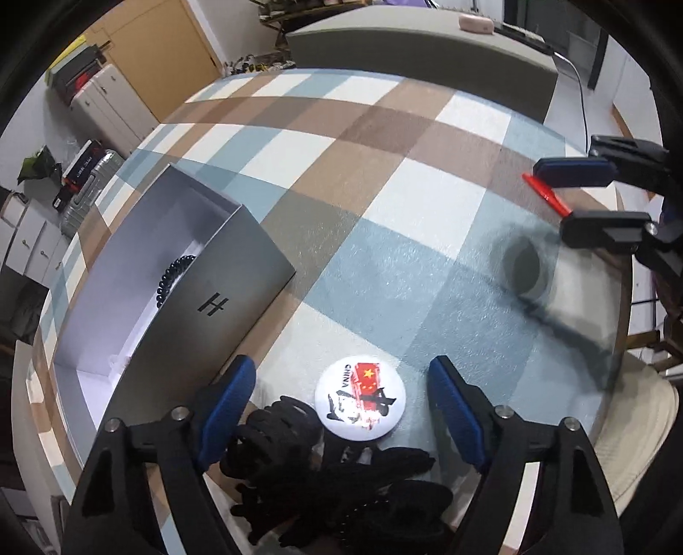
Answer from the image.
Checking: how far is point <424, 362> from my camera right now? About 12.0 cm.
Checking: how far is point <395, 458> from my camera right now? About 9.7 cm.
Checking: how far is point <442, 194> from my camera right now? About 15.1 cm.
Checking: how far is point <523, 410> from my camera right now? About 9.9 cm.
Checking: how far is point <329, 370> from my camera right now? About 11.8 cm.
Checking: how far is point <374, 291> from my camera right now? About 13.7 cm.
